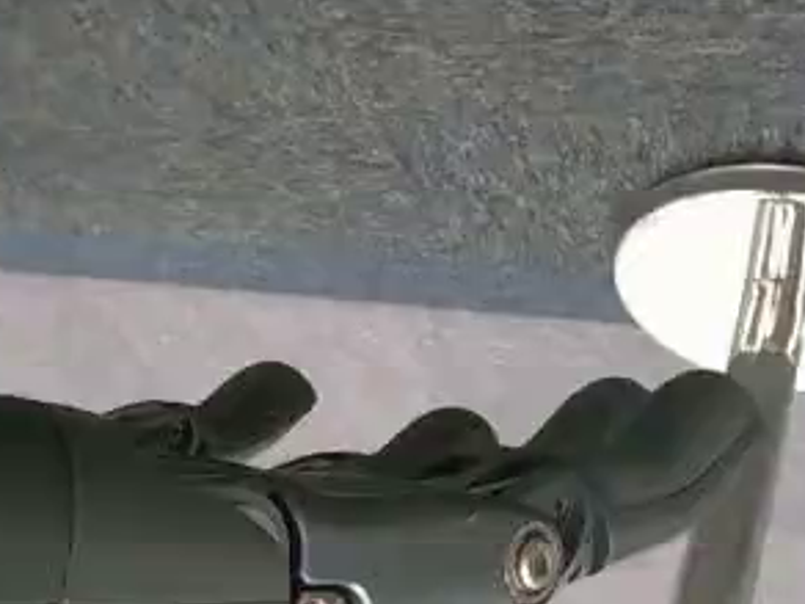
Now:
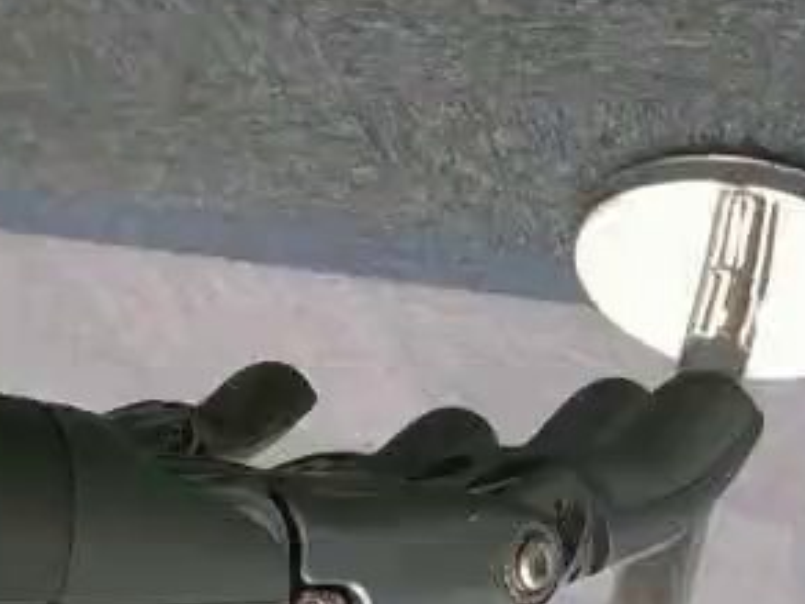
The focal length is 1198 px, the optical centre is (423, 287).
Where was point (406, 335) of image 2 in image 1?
[447, 361]
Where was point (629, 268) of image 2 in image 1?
[669, 284]
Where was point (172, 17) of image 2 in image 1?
[200, 51]
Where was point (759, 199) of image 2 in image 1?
[800, 207]
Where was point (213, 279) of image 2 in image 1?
[250, 314]
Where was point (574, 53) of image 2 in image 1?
[606, 67]
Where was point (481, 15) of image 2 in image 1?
[510, 33]
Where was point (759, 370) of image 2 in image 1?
out of view
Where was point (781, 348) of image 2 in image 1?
out of view
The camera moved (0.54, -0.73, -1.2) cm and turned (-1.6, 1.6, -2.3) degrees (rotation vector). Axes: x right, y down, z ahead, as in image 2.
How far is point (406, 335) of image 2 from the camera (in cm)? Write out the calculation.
Same point in image 1: (447, 361)
Lens distortion: small
Without the rotation = (447, 361) rotated by (1.6, -1.6, 2.3) degrees = (411, 328)
Shift in y = 328 - 335 = -7 px, too small to triangulate
Depth ≈ 142.6 cm
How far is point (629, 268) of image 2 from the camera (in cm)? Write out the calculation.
Same point in image 1: (669, 284)
Lens distortion: small
Without the rotation = (669, 284) rotated by (1.6, -1.6, 2.3) degrees = (635, 260)
Shift in y = 260 - 268 = -8 px, too small to triangulate
Depth ≈ 111.6 cm
